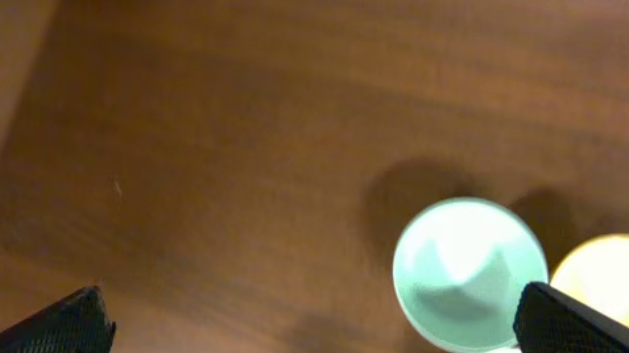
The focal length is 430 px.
[request] If someone blew on the yellow bowl near (625,273) from the side facing the middle of the photo, which way would it drift in the image, left or right?
[reply] right
[request] If the frame stays fixed, which way must the picture move to put the teal bowl near (470,258) in the centre, right or left?
[reply] left
